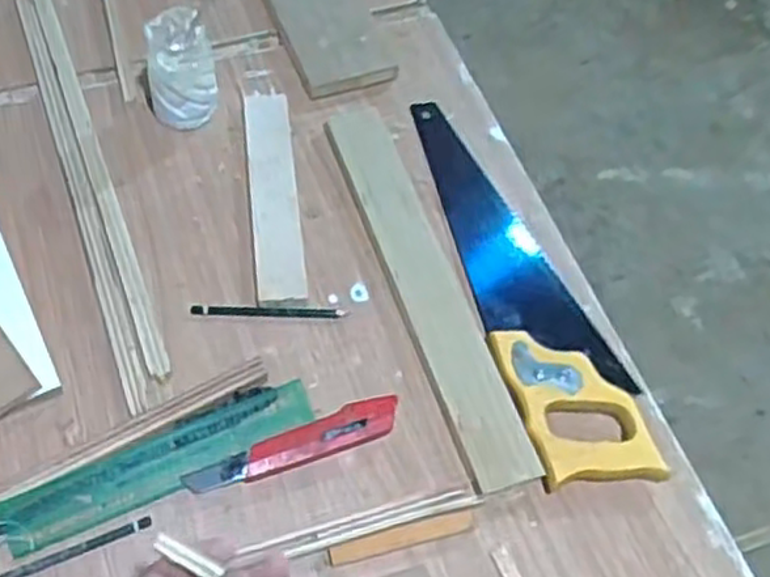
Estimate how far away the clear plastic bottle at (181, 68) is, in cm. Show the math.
Edges: (172, 6), (190, 130)
Real size parallel to the image plane ~ 11.9 cm
Size in pixels = sqrt((190 - 172)**2 + (130 - 6)**2) = 125 px
Focal length ~ 870 px
Depth = focal length * real size / size in pixels = 870 * 11.9 / 125 = 82.8 cm
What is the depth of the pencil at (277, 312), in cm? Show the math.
Edges: (189, 311), (346, 314)
Real size parallel to the image plane ~ 13.7 cm
Size in pixels = sqrt((346 - 189)**2 + (314 - 311)**2) = 157 px
Depth = focal length * real size / size in pixels = 870 * 13.7 / 157 = 75.9 cm
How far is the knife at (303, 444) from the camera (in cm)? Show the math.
Edges: (183, 484), (397, 407)
Real size parallel to the image plane ~ 18.0 cm
Size in pixels = sqrt((397 - 183)**2 + (484 - 407)**2) = 227 px
Depth = focal length * real size / size in pixels = 870 * 18.0 / 227 = 69.0 cm
